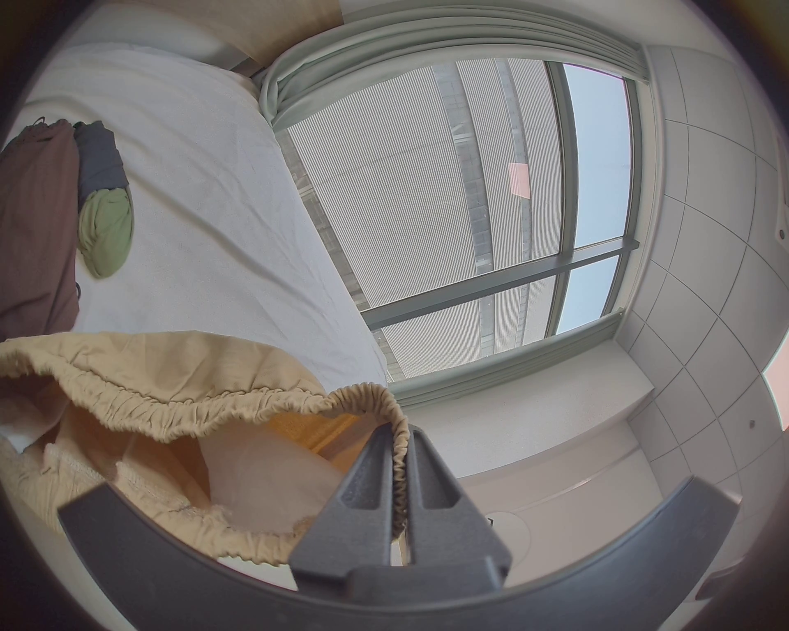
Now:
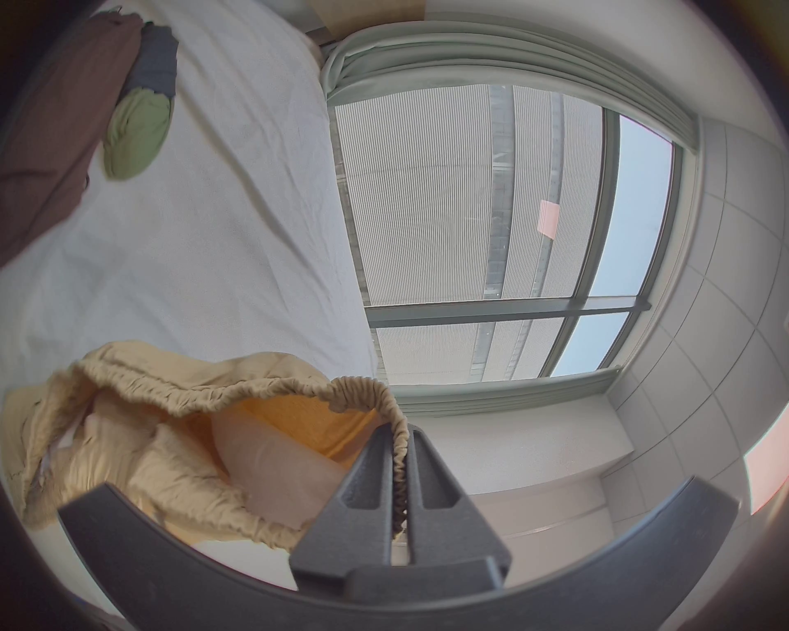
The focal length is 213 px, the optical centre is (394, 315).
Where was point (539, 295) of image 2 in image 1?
[529, 256]
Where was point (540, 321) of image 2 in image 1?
[536, 283]
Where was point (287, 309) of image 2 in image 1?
[288, 338]
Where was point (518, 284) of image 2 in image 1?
[507, 249]
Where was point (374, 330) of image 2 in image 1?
[378, 331]
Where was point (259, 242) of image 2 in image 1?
[245, 287]
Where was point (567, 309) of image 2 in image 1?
[556, 266]
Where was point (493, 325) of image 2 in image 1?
[492, 297]
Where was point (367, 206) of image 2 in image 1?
[340, 213]
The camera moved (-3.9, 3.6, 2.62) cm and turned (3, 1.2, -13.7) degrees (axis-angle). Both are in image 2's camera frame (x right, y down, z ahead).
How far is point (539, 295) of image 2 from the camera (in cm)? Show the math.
Match in image 1: (529, 256)
Lens distortion: too large to triangulate
Depth ≈ 140.0 cm
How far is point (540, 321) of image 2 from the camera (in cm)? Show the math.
Match in image 1: (536, 283)
Lens distortion: too large to triangulate
Depth ≈ 144.1 cm
